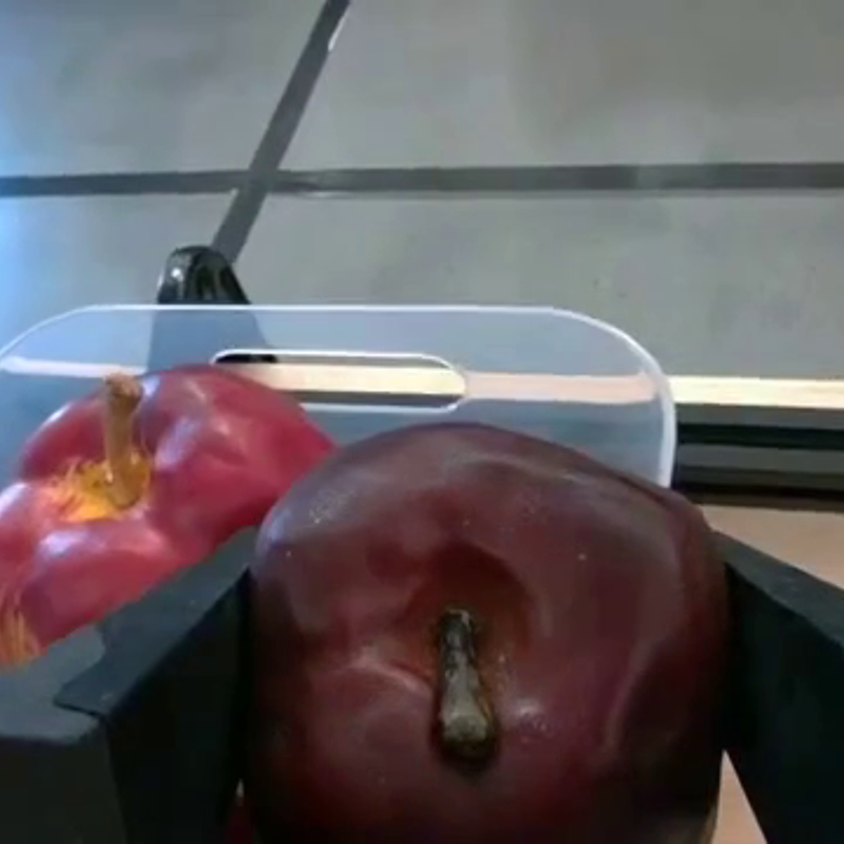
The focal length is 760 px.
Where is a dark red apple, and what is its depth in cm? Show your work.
Pixel: (472, 634)
Edge pixels: (254, 634), (725, 634)
Apparent span = 725 - 254 = 471 px
True span ≈ 5.1 cm
Depth = focal length · true span / apparent span = 760 · 5.1 / 471 = 8.2 cm
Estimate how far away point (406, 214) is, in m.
1.627
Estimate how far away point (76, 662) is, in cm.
6.7
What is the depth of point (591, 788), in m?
0.073
